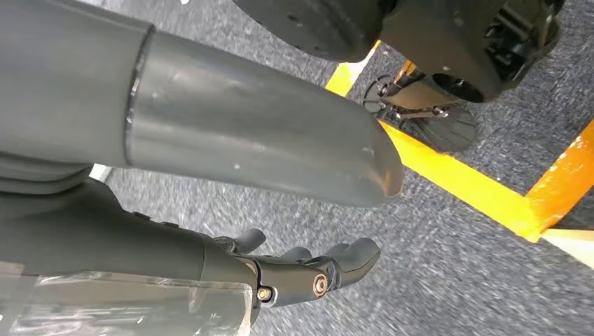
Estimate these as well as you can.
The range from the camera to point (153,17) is 1284 millimeters.
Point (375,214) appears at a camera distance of 723 millimeters.
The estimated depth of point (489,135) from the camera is 636 millimeters.
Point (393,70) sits 760 millimeters from the camera.
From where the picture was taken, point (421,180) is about 685 millimeters away.
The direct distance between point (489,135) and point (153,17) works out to 1348 millimeters.
